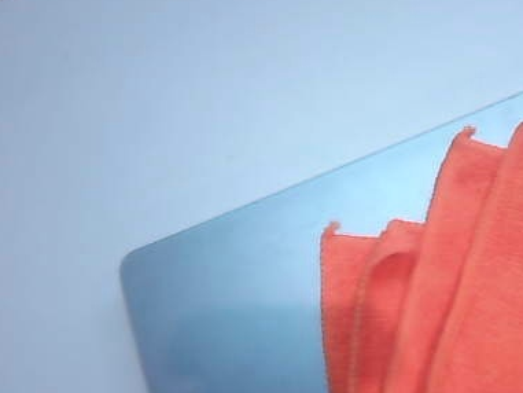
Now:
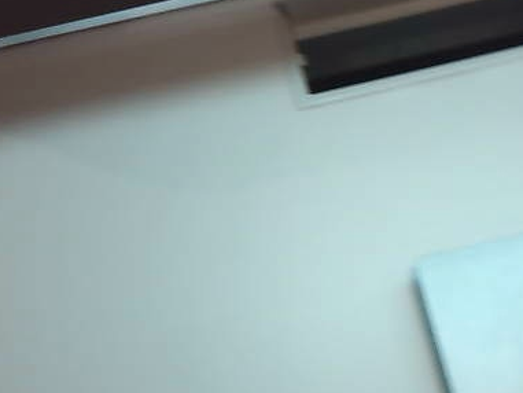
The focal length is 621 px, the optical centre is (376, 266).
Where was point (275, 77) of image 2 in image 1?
out of view
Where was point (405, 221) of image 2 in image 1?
[127, 179]
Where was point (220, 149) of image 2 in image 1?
out of view
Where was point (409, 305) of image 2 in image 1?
[135, 328]
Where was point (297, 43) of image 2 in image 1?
out of view
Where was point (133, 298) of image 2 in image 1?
out of view
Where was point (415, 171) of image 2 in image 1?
[140, 86]
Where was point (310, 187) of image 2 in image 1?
out of view
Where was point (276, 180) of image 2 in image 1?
out of view
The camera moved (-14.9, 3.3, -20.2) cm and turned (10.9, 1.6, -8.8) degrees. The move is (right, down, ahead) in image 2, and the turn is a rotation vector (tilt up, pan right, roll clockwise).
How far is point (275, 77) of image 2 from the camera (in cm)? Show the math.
In image 1: out of view, so can't triangulate
Depth: about 58.2 cm
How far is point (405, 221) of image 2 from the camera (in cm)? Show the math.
In image 1: (127, 179)
Lens distortion: small
Corrected for the turn = (127, 179) rotated by (-10.9, -1.6, 8.8) degrees = (118, 259)
Shift in x = 118 - 405 = -287 px
Pixels from centre = 118 - 376 = -258 px
Depth = (focal length * move right - pixels from centre * move ahead) / shift = (621 * (-14.9) - (-258) * (-20.2)) / (-287) = (-9252.9 - 5211.6) / (-287) = -14464.5 / (-287) = 50.4 cm
